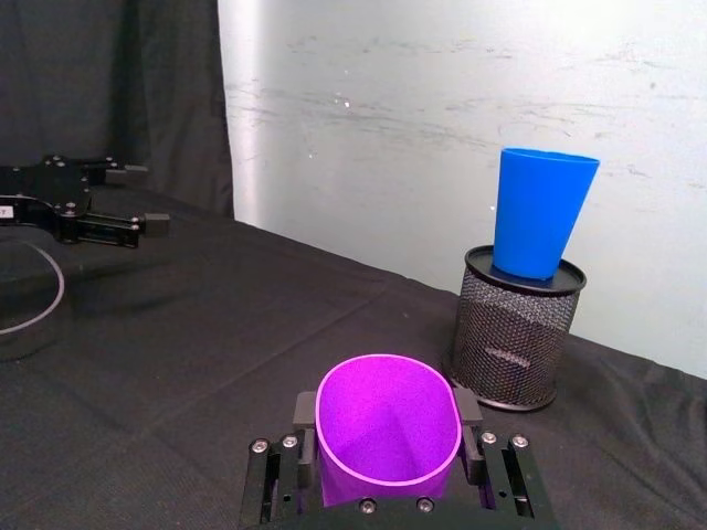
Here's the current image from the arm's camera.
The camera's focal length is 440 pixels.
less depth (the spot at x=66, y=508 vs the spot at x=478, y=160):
the spot at x=66, y=508
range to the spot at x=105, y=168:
37.1 centimetres
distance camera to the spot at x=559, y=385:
34.4 centimetres
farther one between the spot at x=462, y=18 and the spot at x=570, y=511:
the spot at x=462, y=18
